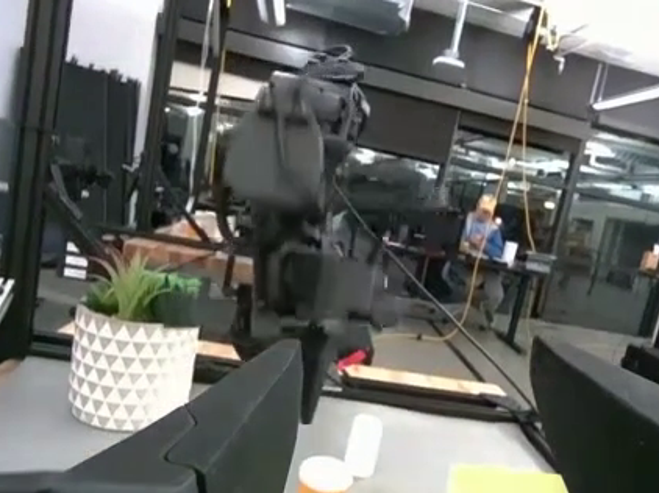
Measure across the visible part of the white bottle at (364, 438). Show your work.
Actual span ≈ 6.6 cm
Endpoints: (357, 476), (369, 415)
Span in the image = √((369 − 357)² + (476 − 415)²) = 62 px
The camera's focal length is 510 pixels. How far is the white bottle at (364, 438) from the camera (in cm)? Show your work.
Distance from the camera = focal length × actual span / span in the image = 510 × 6.6 / 62 = 54.3 cm
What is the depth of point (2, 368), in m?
0.61
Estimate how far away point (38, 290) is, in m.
0.69
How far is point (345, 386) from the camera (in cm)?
76.1
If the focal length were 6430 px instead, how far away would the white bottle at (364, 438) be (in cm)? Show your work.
Distance from the camera = focal length × actual span / span in the image = 6430 × 6.6 / 62 = 684.5 cm
